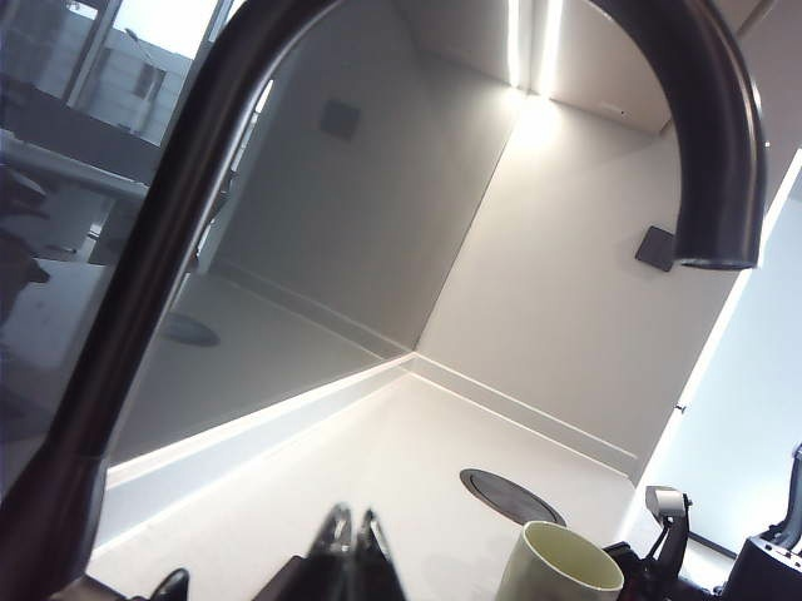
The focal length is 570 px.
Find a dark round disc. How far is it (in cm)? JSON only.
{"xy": [514, 501], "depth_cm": 82.7}
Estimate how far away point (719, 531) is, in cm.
356.1
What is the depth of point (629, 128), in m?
1.336
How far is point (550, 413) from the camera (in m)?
1.359
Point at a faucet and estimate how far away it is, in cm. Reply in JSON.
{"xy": [52, 506], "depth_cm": 21.8}
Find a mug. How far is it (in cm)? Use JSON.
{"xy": [541, 576], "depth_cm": 45.2}
